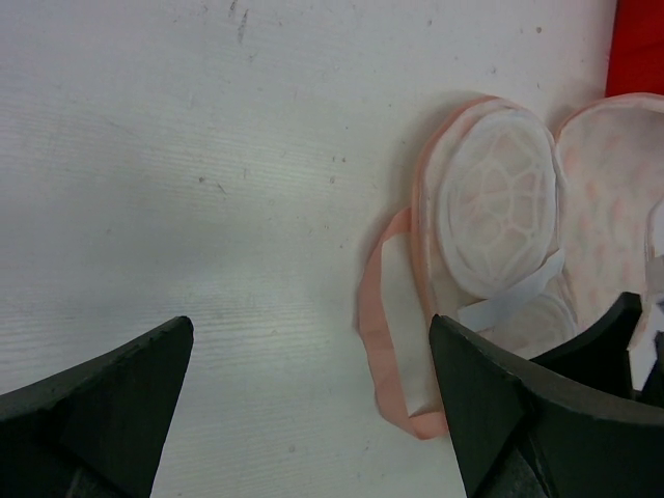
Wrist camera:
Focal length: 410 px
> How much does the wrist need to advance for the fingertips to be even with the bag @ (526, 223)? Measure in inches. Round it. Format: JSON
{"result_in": 7}
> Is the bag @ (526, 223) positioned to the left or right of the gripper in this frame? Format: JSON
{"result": "right"}
